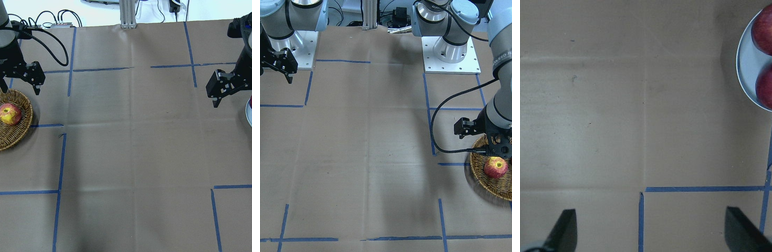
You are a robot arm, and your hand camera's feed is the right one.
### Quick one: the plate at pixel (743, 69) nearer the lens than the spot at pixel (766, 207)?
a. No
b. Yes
b

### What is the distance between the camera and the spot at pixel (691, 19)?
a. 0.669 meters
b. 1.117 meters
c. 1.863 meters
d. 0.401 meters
d

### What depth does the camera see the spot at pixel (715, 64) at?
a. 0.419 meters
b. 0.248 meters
a

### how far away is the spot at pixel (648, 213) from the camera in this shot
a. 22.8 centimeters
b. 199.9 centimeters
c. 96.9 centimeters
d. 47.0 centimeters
d

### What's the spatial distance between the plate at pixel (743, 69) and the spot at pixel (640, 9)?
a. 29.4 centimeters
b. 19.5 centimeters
b

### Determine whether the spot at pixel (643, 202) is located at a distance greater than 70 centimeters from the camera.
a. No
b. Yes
a

